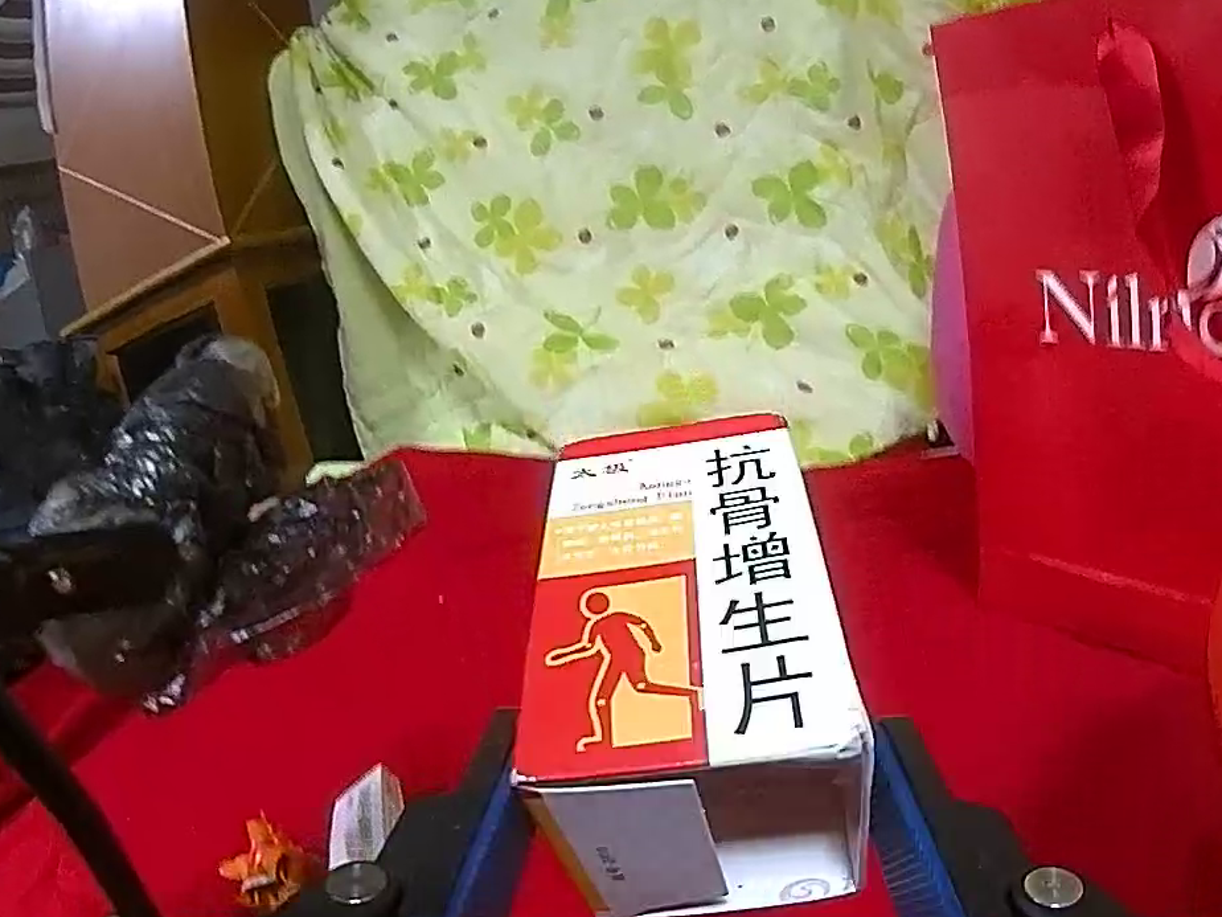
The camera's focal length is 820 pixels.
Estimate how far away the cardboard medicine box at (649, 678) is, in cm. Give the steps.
Real size ≈ 4.6 cm
Opposite edges: (520, 698), (846, 650)
Size in the image = sqrt((846 - 520)^2 + (698 - 650)^2) = 330 px
Depth = focal length * real size / size in the image = 820 * 4.6 / 330 = 11.4 cm
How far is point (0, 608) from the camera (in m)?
0.098
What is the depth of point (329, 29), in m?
1.070
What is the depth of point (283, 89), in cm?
107.2
